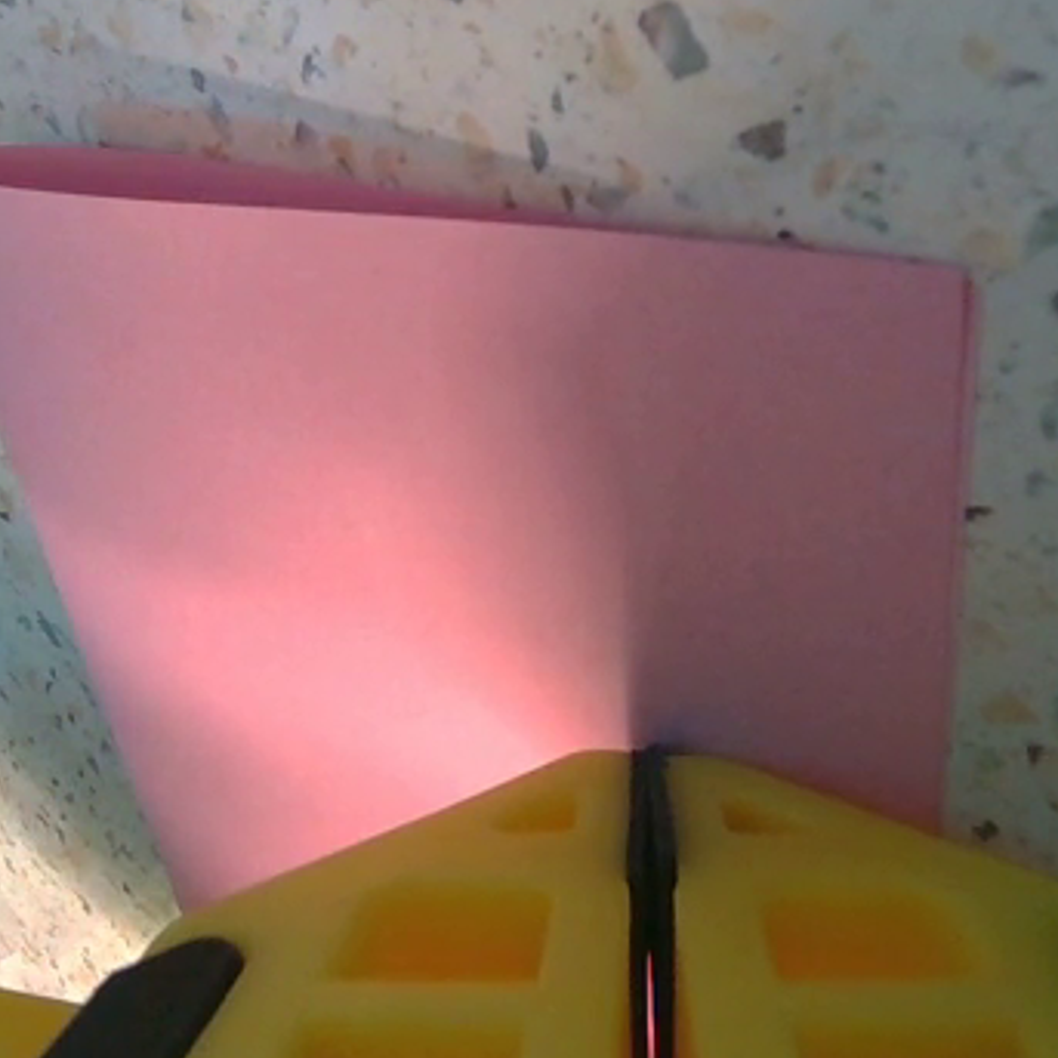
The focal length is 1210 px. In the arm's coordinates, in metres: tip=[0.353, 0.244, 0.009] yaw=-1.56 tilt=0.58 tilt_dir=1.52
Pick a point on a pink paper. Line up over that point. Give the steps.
Pink paper: pixel (427, 498)
Spot straight below the gripper: (661, 801)
Error right in the image ~ -0.019 m
Error up in the image ~ 0.022 m
Image right, in the arm's axes = (cos(yaw), sin(yaw)) = (cos(-1.56), sin(-1.56)) = (0.011, -1.000)
Image up, in the arm's axes = (-sin(yaw), cos(yaw)) = (1.000, 0.011)
Move = error right * image right + error up * image up = -0.019 * (0.011, -1.000) + 0.022 * (1.000, 0.011) = (0.022, 0.019) m
New position = tip + move = (0.353, 0.244) + (0.022, 0.019) = (0.375, 0.263) m
Length of the move = sqrt(0.022**2 + 0.019**2) = 0.029 m
Lined up to begin with (within 0.02 m)? 0.029 >= 0.02, so no
